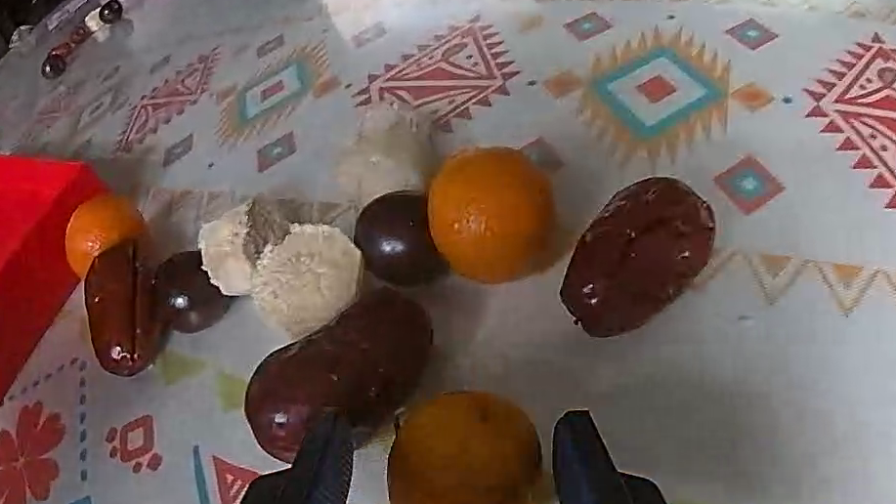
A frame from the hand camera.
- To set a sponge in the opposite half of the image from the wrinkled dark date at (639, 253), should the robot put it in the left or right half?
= left
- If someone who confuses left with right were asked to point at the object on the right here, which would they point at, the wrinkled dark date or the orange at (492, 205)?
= the orange
